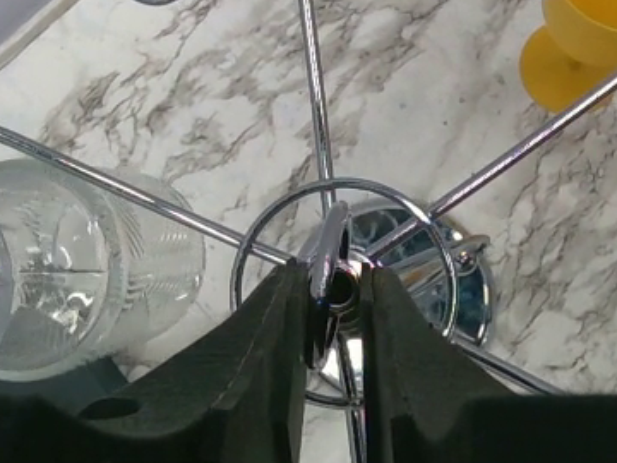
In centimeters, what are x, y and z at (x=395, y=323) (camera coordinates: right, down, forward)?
(1.4, 1.4, 10.5)

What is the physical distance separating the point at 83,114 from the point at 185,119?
0.09 meters

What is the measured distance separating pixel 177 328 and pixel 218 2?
256 mm

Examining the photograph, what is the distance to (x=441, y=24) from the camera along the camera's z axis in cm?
50.2

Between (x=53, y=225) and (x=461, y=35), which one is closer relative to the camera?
(x=53, y=225)

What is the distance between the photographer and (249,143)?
20.32 inches

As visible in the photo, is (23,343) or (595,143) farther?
(595,143)

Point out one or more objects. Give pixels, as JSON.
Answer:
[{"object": "wine glass", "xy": [52, 273]}]

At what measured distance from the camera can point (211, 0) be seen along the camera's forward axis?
0.54m

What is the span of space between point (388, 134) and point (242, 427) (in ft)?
1.45

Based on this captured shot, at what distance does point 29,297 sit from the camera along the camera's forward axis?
7.39 inches

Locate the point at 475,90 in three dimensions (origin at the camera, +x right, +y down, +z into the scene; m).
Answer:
(0.126, -0.106, 0.492)

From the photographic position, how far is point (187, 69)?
20.95 inches

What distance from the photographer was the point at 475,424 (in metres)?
0.03

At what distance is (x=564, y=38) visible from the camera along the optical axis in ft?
1.20

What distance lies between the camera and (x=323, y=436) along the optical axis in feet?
1.58

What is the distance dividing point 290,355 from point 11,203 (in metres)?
0.11

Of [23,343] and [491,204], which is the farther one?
[491,204]
